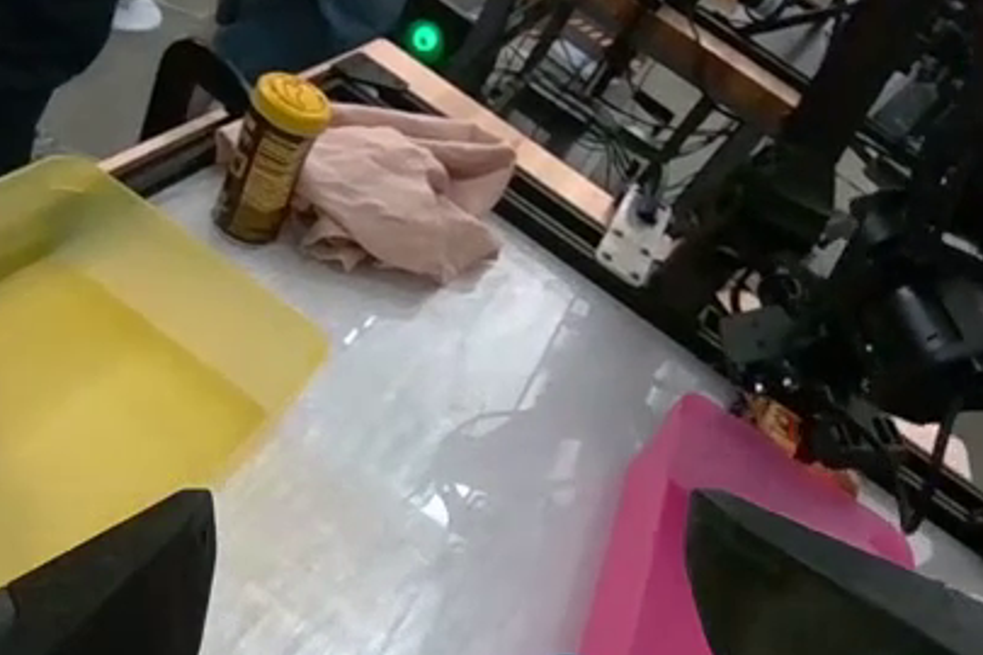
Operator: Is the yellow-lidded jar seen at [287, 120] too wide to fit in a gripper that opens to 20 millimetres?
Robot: yes
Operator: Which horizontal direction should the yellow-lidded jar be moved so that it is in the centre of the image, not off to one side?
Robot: right
